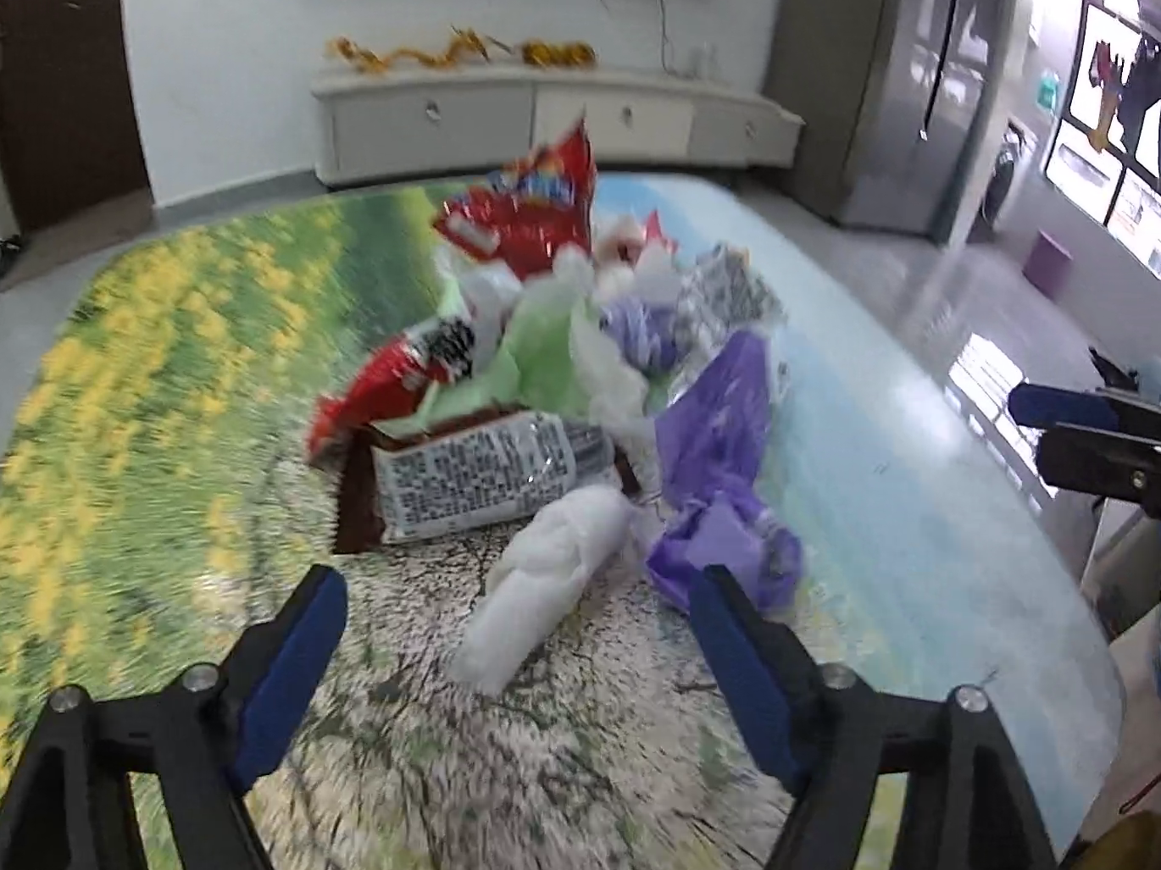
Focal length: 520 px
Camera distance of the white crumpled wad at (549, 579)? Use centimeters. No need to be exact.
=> about 15 cm
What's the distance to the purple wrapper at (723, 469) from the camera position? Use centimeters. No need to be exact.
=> about 16 cm
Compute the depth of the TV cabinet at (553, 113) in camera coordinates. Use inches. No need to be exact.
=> about 54 in
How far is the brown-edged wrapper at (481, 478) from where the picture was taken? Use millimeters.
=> about 168 mm
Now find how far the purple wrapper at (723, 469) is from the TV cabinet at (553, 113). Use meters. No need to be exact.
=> about 1.56 m
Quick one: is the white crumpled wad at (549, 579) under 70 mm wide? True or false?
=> true
